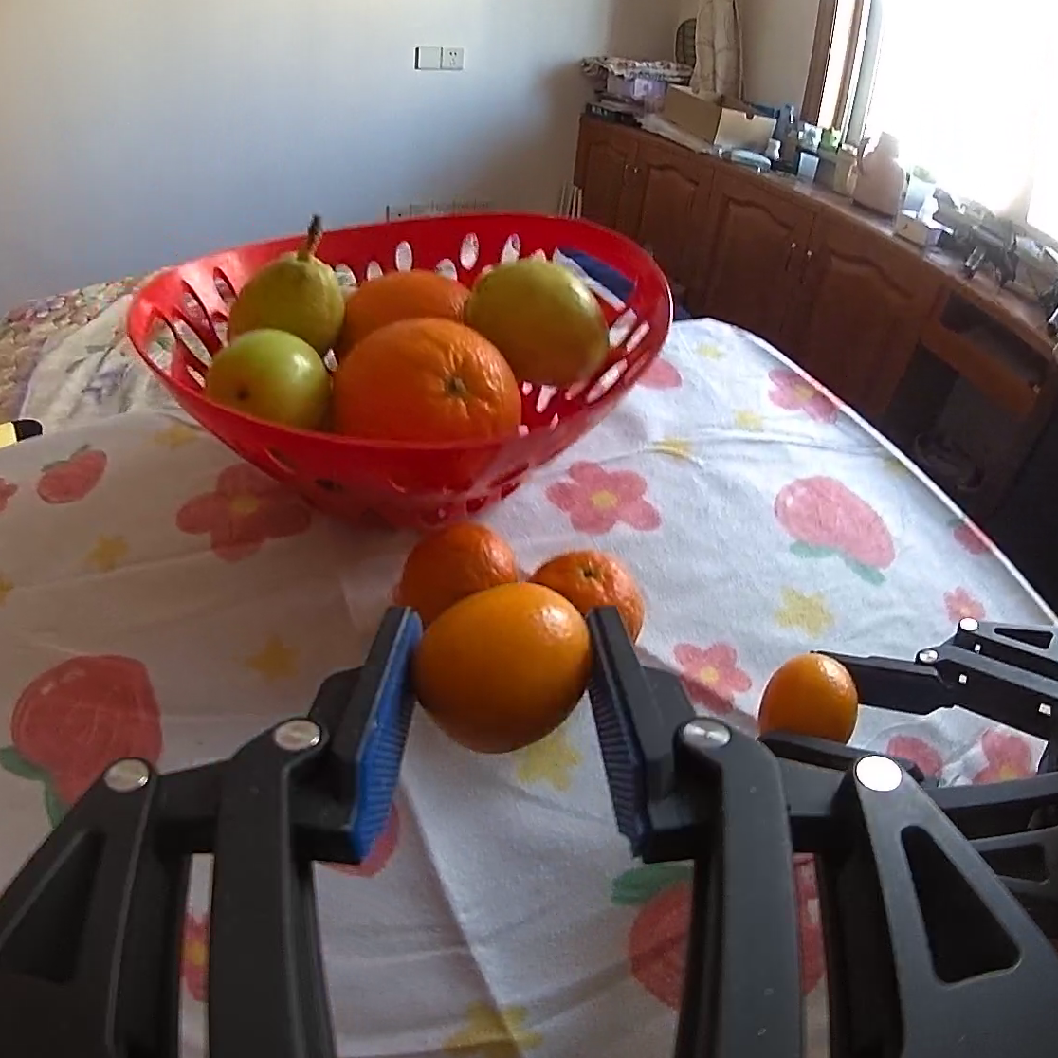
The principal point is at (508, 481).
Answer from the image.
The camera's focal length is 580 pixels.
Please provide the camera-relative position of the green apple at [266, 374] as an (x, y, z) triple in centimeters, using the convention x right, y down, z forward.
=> (-8.9, -3.8, 20.1)
